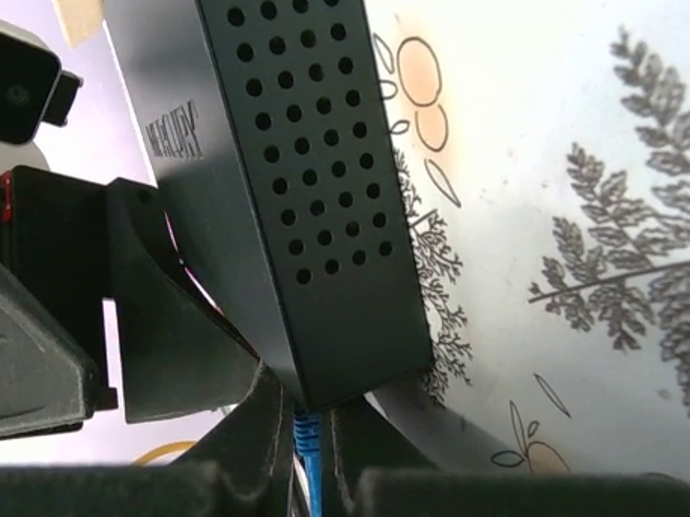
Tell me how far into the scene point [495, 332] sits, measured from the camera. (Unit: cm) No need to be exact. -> 9
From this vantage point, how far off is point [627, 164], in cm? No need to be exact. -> 6
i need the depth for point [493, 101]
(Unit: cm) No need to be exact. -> 7
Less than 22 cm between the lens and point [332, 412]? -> Yes
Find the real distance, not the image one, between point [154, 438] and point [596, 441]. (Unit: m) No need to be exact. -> 0.74
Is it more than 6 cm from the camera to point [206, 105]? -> Yes
